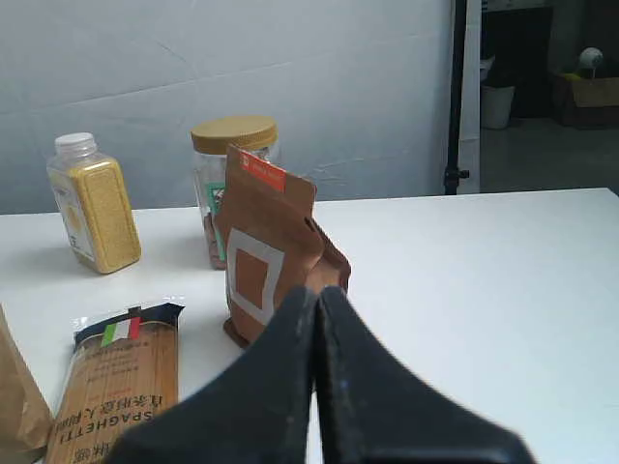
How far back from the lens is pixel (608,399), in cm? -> 37.0 centimetres.
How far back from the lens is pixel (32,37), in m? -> 0.882 metres.
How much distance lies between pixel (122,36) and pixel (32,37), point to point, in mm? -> 163 millimetres.
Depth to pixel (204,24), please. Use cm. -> 88.7 centimetres.
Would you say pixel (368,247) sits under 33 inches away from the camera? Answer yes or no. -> Yes.
